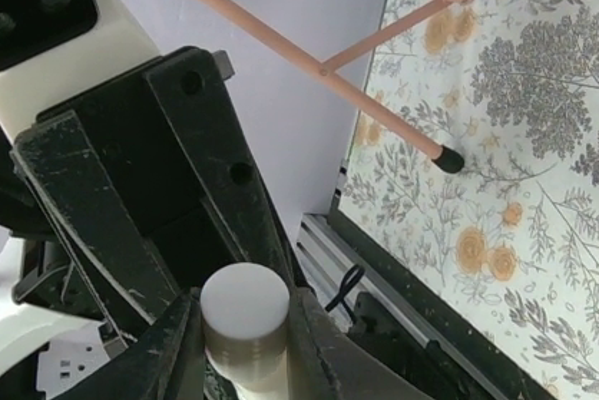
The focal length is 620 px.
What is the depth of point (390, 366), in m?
0.572
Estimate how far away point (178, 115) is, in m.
0.191
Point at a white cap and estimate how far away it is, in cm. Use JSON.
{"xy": [245, 293], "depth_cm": 13.6}
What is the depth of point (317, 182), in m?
0.847
